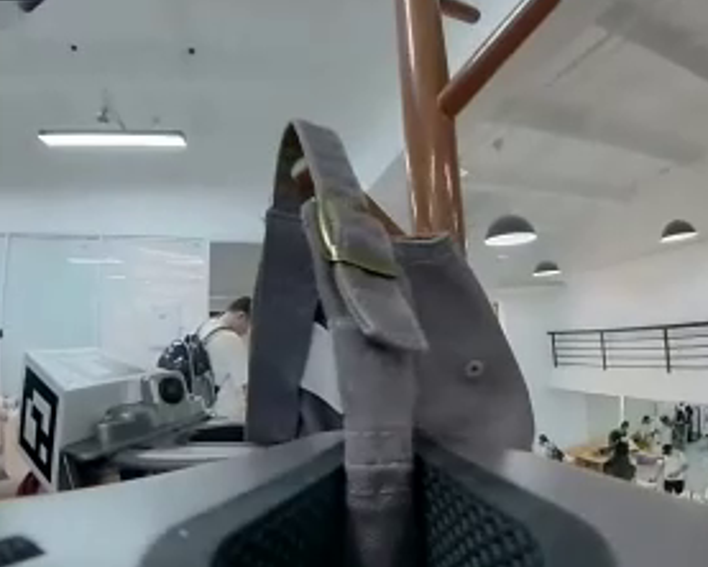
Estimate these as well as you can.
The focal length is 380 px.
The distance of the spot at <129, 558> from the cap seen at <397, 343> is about 0.07 m.
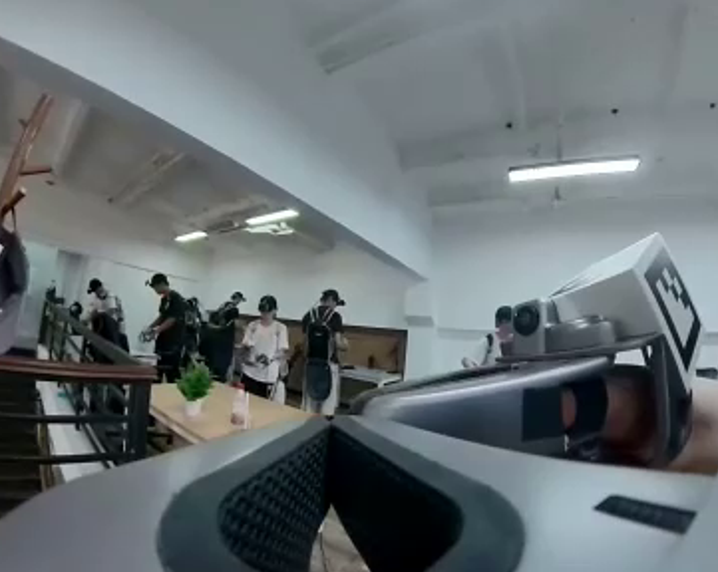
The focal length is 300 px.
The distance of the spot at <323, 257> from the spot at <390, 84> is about 3.17 m.
